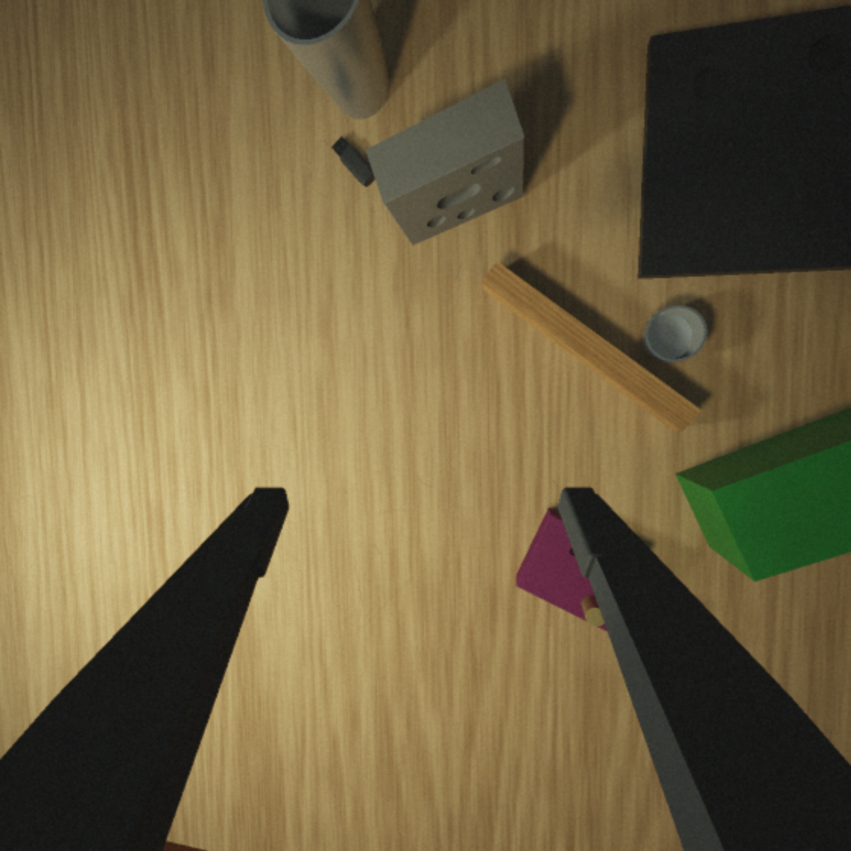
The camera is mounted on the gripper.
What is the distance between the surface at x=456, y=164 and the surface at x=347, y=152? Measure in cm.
12.9
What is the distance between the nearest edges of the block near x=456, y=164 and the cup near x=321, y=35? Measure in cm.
6.4
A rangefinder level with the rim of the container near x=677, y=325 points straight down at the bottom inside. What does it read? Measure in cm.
1.8
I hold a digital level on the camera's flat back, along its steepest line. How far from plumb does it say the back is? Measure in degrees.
77
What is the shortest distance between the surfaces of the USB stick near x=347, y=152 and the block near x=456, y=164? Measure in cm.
2.8
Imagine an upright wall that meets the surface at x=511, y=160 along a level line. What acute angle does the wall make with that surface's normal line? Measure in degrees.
90
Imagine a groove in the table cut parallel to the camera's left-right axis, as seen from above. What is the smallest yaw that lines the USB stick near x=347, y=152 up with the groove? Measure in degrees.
49
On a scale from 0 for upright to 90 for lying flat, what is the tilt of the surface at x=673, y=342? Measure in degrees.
90
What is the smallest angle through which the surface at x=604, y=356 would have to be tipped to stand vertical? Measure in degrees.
90
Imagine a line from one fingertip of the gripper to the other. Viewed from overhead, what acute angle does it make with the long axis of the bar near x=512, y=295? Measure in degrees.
38
